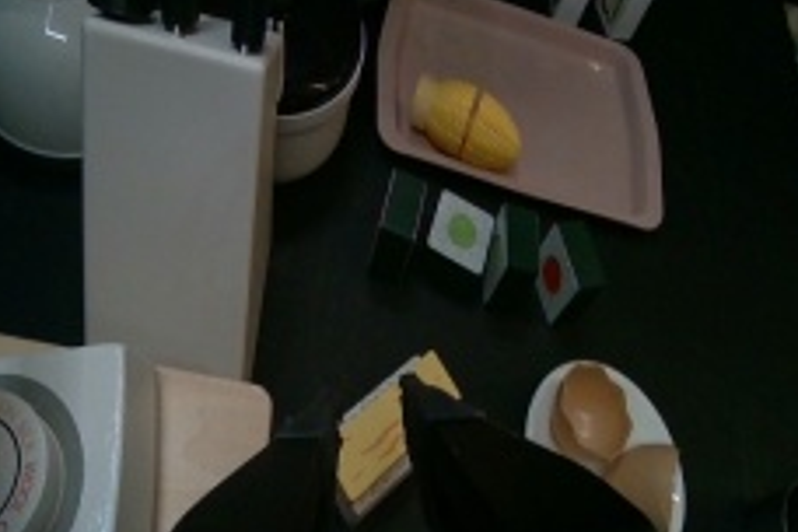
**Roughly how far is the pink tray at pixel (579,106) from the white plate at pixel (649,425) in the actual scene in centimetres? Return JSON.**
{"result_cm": 19.9}

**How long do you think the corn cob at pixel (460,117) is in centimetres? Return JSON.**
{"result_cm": 7.2}

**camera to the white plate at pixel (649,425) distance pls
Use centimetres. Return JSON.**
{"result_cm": 32.6}

